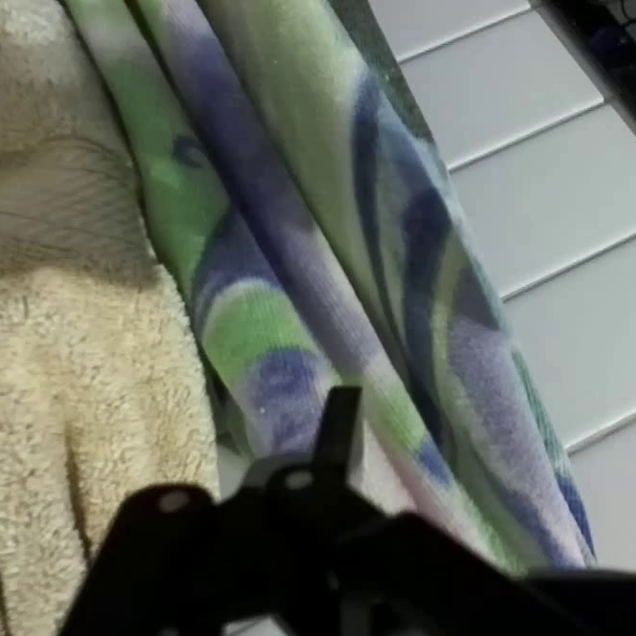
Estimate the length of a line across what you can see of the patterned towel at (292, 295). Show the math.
Real size: about 9.0 cm
Edge pixels: (195, 337), (462, 224)
Size in the image = sqrt((462 - 195)^2 + (337 - 224)^2) = 290 px
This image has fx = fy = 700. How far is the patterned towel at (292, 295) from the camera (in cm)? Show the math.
Depth = focal length * real size / size in the image = 700 * 9.0 / 290 = 21.7 cm
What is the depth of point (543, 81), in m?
0.37
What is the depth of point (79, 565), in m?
0.20
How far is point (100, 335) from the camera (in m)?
0.21
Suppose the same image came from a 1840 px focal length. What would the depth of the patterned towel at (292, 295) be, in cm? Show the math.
Depth = focal length * real size / size in the image = 1840 * 9.0 / 290 = 57.1 cm
